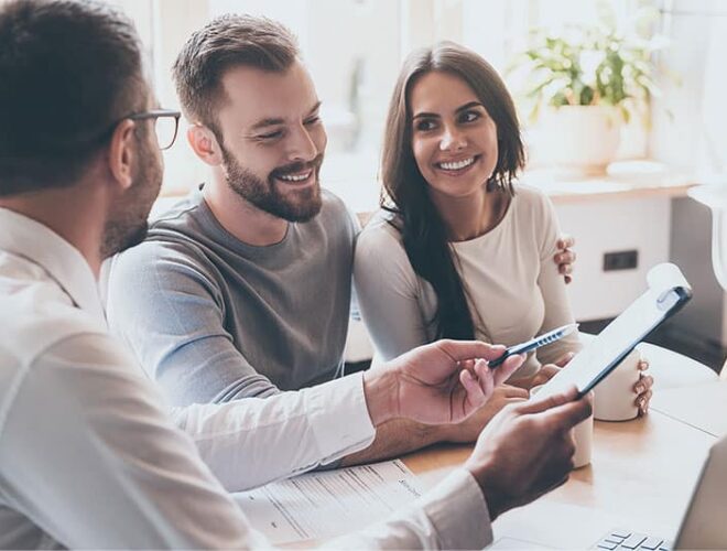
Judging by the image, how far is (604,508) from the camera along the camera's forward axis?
4.29 feet

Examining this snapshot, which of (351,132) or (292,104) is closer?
(292,104)

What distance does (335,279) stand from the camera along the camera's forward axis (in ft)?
6.27

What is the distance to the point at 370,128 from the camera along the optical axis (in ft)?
12.1

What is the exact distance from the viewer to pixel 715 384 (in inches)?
70.1

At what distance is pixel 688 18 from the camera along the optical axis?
366cm

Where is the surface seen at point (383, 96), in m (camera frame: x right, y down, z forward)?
(0.07, -0.64, 3.62)

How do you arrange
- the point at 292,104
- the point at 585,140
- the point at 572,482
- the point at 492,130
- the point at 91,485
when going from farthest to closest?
1. the point at 585,140
2. the point at 492,130
3. the point at 292,104
4. the point at 572,482
5. the point at 91,485

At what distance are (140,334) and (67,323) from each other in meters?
0.69

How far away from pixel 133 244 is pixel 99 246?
91mm

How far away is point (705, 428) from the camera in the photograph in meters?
1.57

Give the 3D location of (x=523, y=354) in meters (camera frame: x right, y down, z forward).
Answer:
(0.23, 0.11, 1.45)

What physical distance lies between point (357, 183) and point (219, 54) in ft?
5.90

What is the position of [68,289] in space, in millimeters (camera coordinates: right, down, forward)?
(-307, 14, 1061)

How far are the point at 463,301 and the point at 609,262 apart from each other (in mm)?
1827

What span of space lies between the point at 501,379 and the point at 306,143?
606 millimetres

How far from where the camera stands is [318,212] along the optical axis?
1.86 meters

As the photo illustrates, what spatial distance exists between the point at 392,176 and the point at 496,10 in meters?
1.80

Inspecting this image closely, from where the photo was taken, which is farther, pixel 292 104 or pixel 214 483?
pixel 292 104

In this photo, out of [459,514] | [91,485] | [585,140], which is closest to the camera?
[91,485]

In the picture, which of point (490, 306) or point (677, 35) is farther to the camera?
point (677, 35)

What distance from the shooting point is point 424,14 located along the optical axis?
3.52 meters

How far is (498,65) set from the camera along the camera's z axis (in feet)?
12.2
